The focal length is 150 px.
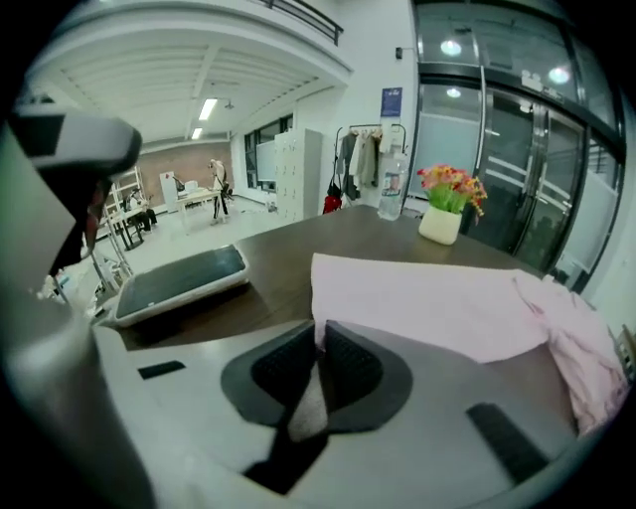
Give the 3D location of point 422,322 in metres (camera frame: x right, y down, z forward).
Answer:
(0.112, 0.080, 0.135)

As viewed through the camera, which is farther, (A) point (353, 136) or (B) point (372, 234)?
(A) point (353, 136)

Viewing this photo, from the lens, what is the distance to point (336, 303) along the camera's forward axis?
0.157 metres

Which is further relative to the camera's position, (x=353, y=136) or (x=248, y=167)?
(x=248, y=167)

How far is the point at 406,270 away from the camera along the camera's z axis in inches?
8.18

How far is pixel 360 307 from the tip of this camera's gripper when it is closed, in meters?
0.070

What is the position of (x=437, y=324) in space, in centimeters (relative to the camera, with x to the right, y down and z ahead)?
(13.0, 8.4, 13.0)

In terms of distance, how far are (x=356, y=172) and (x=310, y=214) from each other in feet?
4.611

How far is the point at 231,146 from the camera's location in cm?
507.4

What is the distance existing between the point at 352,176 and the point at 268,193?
3275 millimetres

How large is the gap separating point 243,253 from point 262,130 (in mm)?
5568

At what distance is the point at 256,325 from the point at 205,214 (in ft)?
16.962

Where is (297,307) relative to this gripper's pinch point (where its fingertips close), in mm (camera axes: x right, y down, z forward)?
(-17, 10, 48)

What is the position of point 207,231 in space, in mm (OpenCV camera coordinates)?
(-2475, -391, 2828)

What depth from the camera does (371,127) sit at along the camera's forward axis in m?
1.600

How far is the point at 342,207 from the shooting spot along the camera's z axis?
208.1 cm

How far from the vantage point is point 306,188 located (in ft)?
8.581

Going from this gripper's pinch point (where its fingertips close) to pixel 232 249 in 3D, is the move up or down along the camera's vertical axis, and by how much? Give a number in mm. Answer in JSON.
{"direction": "up", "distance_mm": 53}

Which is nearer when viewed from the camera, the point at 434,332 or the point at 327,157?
the point at 434,332

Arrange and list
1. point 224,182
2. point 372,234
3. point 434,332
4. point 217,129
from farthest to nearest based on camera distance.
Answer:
point 217,129
point 224,182
point 372,234
point 434,332

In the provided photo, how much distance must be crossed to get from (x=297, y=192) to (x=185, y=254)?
2286 mm

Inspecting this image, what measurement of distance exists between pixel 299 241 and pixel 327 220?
0.142 metres

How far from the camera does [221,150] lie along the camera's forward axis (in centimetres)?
485.5

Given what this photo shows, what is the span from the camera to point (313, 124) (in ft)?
7.803

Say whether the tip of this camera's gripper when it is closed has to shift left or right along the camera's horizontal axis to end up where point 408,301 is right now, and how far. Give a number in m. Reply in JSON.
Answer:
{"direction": "right", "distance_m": 0.114}

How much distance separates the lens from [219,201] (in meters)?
3.097

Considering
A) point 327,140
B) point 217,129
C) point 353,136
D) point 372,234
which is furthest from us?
point 217,129
